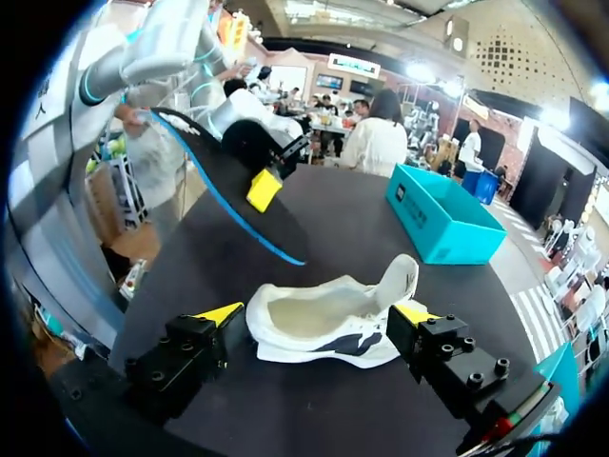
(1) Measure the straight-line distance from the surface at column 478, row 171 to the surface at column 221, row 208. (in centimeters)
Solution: 326.3 centimeters.
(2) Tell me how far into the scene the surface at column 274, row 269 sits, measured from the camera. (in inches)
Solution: 15.1 inches.
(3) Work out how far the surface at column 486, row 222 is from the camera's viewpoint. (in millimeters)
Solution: 498 millimeters.
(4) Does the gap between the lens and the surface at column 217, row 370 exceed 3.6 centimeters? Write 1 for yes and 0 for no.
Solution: 1
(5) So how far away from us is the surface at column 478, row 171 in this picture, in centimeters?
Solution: 218.3 centimeters.
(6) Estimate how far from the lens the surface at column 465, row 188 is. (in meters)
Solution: 2.473 meters.
